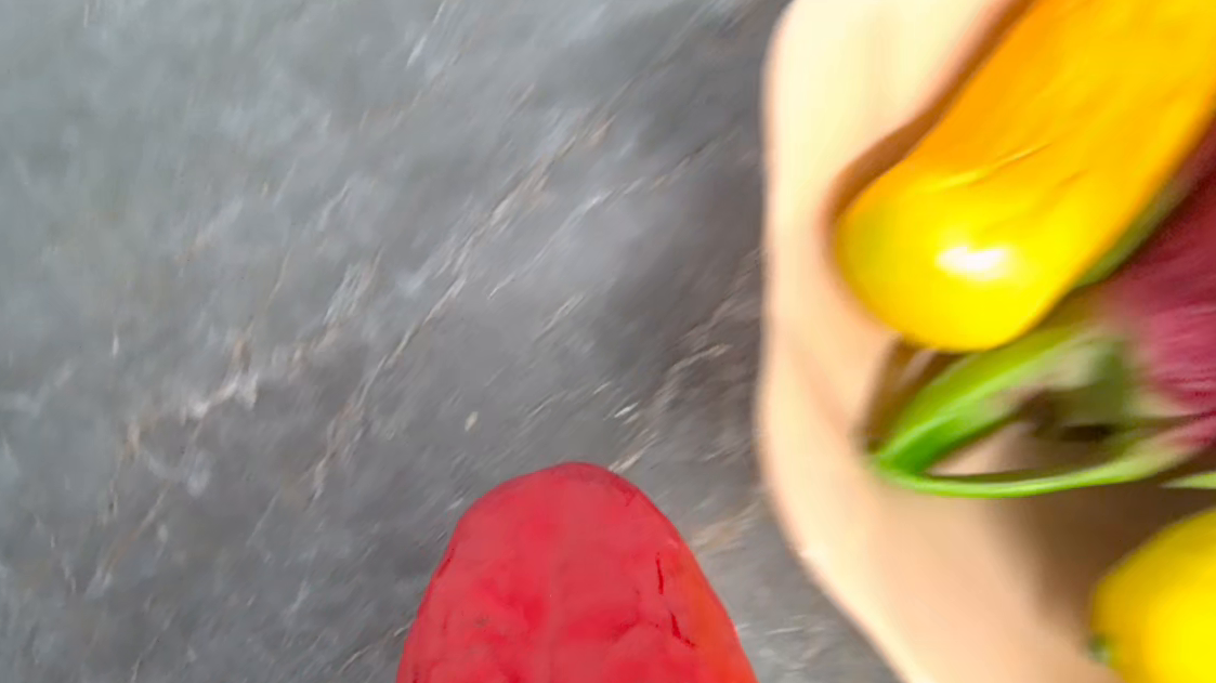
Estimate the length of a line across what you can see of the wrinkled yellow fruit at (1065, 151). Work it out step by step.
Physical size ≈ 5.0 cm
Edge pixels: (973, 71), (1139, 216)
Size in the image = √((1139 - 973)² + (216 - 71)²) = 220 px
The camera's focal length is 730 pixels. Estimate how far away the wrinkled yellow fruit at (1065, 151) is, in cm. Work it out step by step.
Distance from the camera = focal length × physical size / size in the image = 730 × 5.0 / 220 = 16.6 cm
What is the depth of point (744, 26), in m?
0.243
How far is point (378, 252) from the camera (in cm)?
21.8
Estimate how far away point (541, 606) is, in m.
0.099
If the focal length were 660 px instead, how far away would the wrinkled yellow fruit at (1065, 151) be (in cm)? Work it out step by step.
Distance from the camera = focal length × physical size / size in the image = 660 × 5.0 / 220 = 15.0 cm
